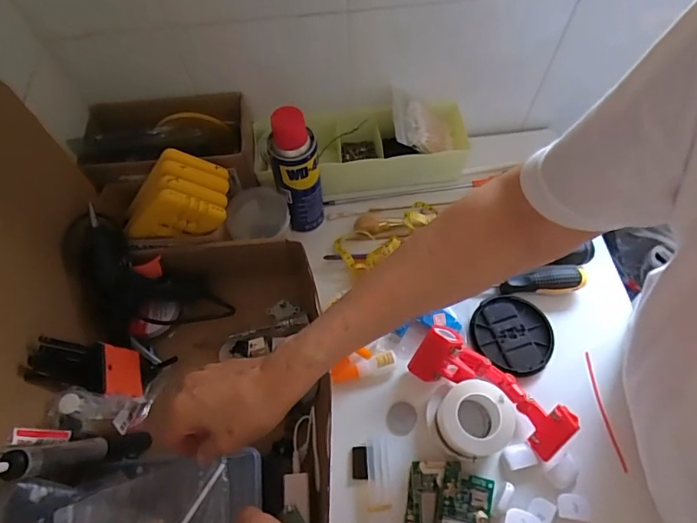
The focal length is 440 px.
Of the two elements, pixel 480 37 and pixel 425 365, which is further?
pixel 480 37

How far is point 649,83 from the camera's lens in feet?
0.740

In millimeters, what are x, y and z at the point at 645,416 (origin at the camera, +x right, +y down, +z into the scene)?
(229, 120, 343)

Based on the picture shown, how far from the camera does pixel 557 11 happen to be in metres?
0.527

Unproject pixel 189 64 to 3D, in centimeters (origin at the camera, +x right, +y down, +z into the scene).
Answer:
(-17.7, -21.9, 49.3)

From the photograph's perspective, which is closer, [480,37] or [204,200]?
[204,200]

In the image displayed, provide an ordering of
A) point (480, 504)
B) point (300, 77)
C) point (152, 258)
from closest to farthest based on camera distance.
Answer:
point (480, 504) → point (152, 258) → point (300, 77)

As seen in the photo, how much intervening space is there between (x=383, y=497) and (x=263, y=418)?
0.172 metres

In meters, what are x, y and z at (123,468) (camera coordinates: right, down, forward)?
(-0.201, 0.185, 0.396)

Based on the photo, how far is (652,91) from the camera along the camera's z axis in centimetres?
22.3

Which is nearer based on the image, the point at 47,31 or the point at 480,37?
the point at 47,31

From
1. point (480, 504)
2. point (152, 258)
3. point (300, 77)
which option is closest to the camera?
point (480, 504)

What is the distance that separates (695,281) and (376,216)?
1.174ft

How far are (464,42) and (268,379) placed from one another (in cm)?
47.0

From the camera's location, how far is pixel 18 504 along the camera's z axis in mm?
313

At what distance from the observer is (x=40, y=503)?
0.320m

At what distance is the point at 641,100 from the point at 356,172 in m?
0.354

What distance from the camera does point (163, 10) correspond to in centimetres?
43.9

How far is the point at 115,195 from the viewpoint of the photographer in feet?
1.670

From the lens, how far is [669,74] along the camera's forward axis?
0.215 metres

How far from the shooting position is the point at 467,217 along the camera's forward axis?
1.063 ft

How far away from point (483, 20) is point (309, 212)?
0.995ft

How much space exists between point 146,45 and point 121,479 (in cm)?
42.8
